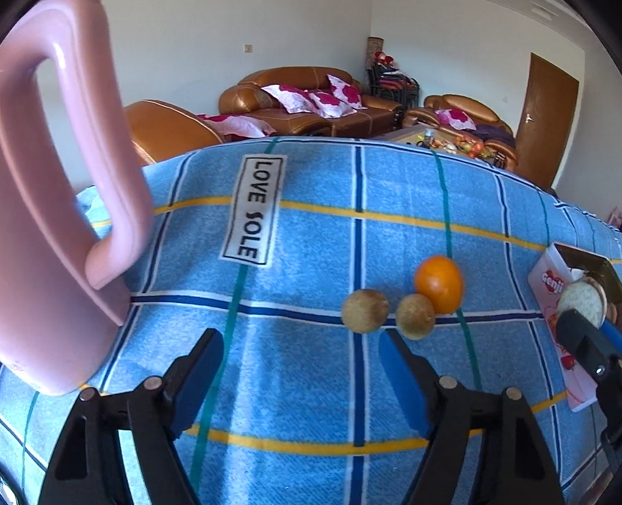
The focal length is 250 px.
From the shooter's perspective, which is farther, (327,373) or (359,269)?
(359,269)

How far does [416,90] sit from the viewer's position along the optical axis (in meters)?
3.01

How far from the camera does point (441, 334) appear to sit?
144 millimetres

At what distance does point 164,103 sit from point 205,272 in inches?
39.60

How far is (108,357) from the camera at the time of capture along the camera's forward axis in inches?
4.57

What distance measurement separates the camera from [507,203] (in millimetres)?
197

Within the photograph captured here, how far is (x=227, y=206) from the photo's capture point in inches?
7.17

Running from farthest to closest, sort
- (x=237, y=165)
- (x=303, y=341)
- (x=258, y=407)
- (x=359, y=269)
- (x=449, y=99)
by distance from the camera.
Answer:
(x=449, y=99) > (x=237, y=165) > (x=359, y=269) > (x=303, y=341) > (x=258, y=407)

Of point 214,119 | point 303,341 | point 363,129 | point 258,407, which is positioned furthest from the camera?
point 363,129

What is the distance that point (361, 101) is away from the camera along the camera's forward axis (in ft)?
8.83

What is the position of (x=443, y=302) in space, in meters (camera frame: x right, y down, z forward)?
(0.086, 0.031, 0.143)

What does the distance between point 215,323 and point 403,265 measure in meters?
0.14

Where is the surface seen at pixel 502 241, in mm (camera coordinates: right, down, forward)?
(186, -14, 191)

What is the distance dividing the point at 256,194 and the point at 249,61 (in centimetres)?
253.4

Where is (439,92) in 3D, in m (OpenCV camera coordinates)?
(1.984, -2.475, 2.899)

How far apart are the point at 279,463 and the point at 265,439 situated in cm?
1.5

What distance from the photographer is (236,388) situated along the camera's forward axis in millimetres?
113

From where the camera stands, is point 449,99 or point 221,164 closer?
point 221,164

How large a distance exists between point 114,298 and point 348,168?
0.20 meters

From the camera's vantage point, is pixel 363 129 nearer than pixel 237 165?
No

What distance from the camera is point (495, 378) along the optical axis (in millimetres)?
115

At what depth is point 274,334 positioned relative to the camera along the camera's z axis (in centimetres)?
13.8

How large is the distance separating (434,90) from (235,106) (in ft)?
10.01
